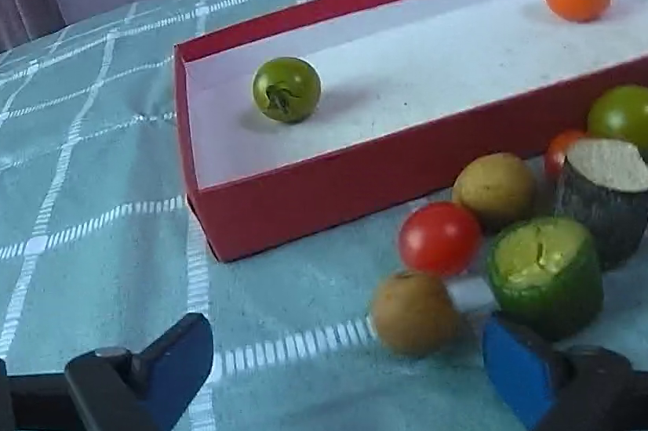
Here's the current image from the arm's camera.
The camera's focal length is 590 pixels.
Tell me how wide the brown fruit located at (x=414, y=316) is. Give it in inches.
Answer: 0.9 in
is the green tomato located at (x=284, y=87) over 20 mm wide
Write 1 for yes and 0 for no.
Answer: 1
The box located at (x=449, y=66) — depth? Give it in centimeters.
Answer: 33.0 cm
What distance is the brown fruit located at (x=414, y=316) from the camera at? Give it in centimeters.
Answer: 16.2 cm
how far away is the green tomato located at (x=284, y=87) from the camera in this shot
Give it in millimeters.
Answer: 293 mm
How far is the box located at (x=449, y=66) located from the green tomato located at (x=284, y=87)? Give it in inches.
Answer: 3.9 in
